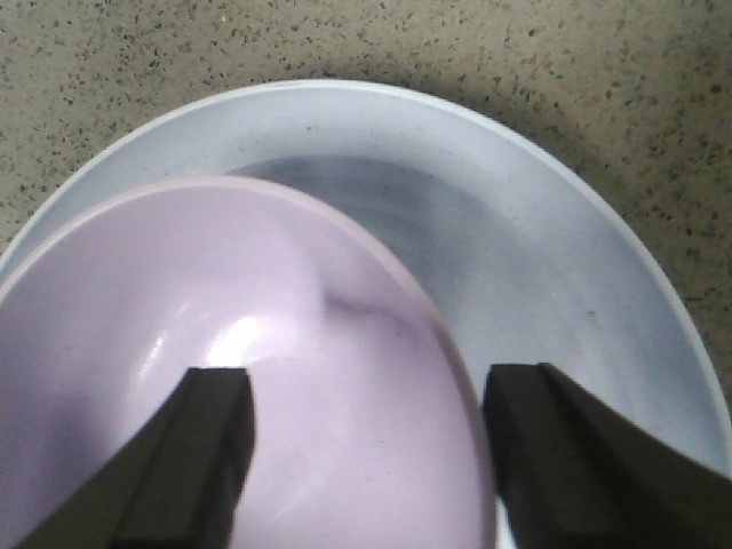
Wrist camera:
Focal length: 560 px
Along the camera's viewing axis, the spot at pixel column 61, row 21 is twenty-three centimetres out.
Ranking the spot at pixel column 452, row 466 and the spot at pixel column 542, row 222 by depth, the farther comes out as the spot at pixel column 542, row 222.
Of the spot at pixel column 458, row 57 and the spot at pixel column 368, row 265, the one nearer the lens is the spot at pixel column 368, row 265.
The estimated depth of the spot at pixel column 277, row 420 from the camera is seventeen centimetres.
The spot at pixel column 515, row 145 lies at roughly fifteen centimetres from the camera.
